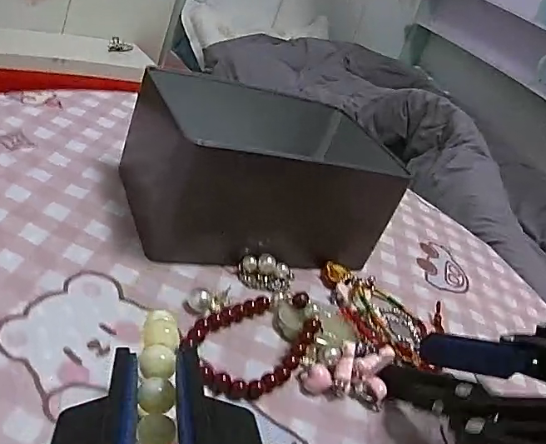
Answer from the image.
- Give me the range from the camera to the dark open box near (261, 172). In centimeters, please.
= 24
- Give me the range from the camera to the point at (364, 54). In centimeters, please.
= 177
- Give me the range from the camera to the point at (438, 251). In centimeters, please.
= 39
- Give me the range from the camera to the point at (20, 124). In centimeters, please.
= 31
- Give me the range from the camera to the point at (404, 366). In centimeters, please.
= 23
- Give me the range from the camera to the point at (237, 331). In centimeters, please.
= 23
